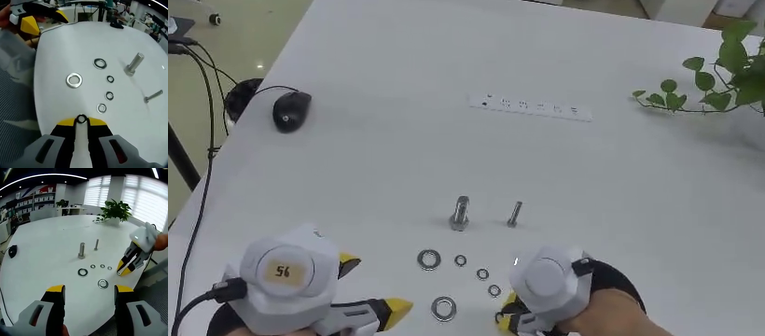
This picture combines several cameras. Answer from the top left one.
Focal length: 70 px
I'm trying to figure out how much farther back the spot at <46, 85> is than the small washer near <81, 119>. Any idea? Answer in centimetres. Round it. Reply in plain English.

3cm more distance.

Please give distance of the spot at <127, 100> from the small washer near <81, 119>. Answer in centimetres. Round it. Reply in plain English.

Around 11cm, point to point.

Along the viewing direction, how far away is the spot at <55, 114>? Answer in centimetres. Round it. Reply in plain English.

The spot at <55, 114> sits about 13cm away.

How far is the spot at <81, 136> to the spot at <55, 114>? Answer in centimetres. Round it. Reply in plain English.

Just about 7cm.

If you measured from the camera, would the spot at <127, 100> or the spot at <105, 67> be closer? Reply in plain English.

I'd say the spot at <127, 100>.

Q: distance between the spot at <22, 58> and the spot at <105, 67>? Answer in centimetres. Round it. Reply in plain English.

I'd say 24cm.

